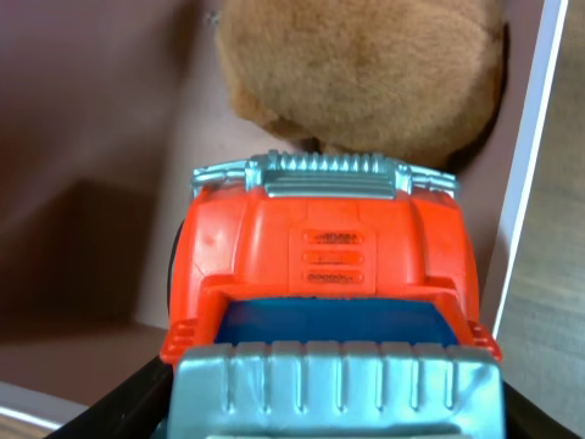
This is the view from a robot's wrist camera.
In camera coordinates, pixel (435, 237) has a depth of seven centimetres.
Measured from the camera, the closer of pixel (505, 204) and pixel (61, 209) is pixel (505, 204).
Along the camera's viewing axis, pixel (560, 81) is eighteen centimetres out.
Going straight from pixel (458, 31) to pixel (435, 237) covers eight centimetres.
